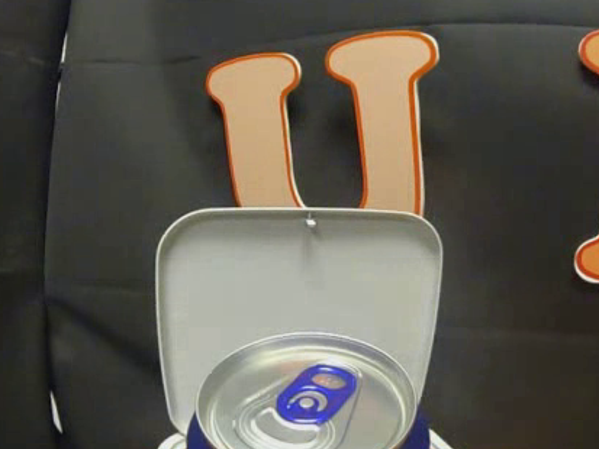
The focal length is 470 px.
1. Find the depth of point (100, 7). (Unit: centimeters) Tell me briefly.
From where the picture was taken, point (100, 7) is about 71.1 centimetres away.
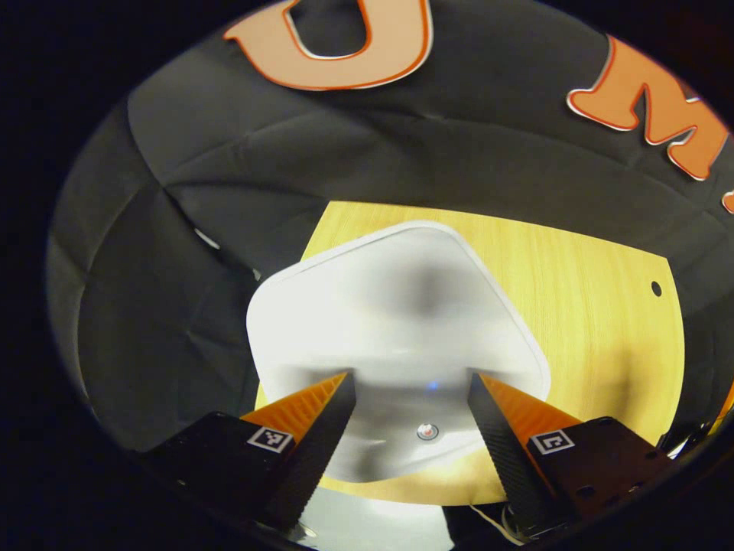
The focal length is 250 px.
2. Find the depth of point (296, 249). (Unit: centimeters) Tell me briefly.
From where the picture was taken, point (296, 249) is about 73.9 centimetres away.
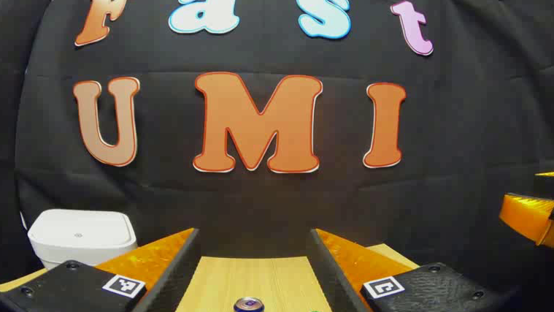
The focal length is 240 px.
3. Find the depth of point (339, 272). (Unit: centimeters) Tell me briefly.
From where the picture was taken, point (339, 272) is about 9.6 centimetres away.
